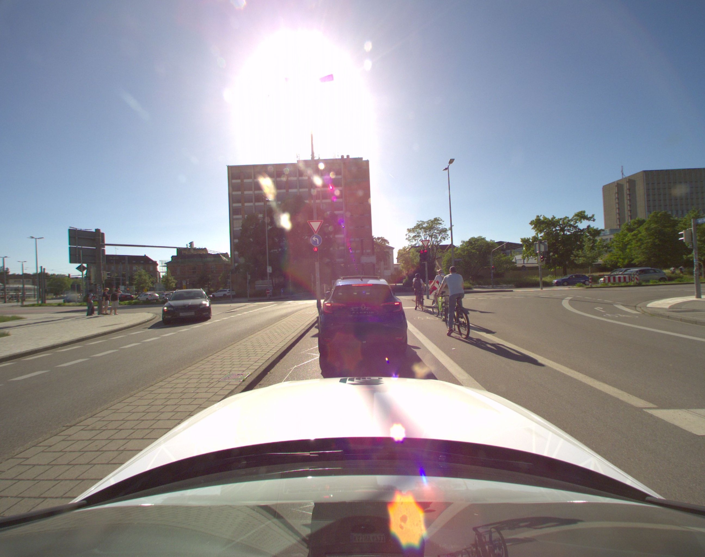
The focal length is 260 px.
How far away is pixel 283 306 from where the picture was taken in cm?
1691

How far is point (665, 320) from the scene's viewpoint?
8162 millimetres

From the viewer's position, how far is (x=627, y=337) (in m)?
6.33

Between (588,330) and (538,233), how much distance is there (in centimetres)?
4807

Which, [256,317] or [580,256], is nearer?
[256,317]

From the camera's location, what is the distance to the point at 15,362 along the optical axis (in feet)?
19.9

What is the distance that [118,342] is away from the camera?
7616 millimetres

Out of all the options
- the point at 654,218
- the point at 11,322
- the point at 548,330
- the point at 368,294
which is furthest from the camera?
the point at 654,218

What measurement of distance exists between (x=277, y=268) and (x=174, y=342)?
1833 inches

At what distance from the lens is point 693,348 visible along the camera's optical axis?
528 cm

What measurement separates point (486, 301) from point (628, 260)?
50.2 m

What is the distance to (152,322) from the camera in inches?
502

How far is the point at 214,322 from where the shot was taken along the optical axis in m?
11.0

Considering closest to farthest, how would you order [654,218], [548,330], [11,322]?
[548,330]
[11,322]
[654,218]

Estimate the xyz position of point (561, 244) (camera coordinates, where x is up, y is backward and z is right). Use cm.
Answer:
(509, -4246, 3282)

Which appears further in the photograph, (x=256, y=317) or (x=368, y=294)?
(x=256, y=317)

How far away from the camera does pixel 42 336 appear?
9.72m

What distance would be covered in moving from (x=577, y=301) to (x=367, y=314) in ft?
44.6

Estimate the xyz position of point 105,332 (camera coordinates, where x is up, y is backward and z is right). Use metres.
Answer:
(-1.98, -9.57, -9.13)

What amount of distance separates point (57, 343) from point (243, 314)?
650cm

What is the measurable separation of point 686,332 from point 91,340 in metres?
17.0

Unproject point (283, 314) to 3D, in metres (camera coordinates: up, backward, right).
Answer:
(-1.72, -12.34, -3.46)

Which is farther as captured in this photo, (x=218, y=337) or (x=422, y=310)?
(x=422, y=310)
